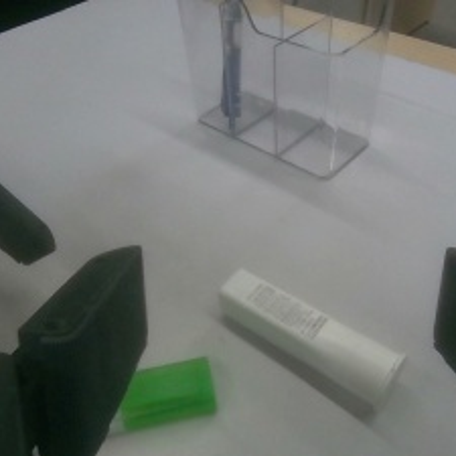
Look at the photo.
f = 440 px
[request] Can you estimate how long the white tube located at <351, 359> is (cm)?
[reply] 8.7 centimetres
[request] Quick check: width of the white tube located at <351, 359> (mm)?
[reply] 23 millimetres
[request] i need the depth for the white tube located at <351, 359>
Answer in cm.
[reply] 18.2 centimetres
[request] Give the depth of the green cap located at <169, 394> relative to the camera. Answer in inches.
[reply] 7.3 inches
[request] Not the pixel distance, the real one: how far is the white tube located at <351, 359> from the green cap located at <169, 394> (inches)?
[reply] 3.1 inches
